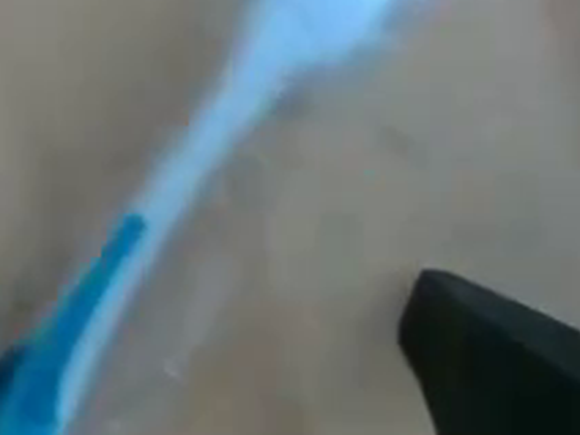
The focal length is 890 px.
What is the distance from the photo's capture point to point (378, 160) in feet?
0.313

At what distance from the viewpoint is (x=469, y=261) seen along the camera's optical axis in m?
0.097

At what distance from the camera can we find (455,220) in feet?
0.316

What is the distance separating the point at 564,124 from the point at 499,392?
0.091 feet

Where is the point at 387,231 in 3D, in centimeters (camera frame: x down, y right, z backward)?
(0.1, 1.0, -9.6)

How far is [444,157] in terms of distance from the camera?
9.6 centimetres

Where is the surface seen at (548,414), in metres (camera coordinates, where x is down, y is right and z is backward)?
(0.018, 0.023, -0.086)

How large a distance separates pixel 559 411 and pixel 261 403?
0.028m

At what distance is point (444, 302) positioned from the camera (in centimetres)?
9.2

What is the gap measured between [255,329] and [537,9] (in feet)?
0.143

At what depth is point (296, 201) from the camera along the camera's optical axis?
0.092m

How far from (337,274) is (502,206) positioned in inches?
0.72

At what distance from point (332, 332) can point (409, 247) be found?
12 millimetres

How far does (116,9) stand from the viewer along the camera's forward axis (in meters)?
0.091

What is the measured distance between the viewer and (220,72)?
90mm

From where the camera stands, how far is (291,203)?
92 mm

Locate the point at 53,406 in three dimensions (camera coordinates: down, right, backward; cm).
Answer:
(1.9, -2.4, -9.0)
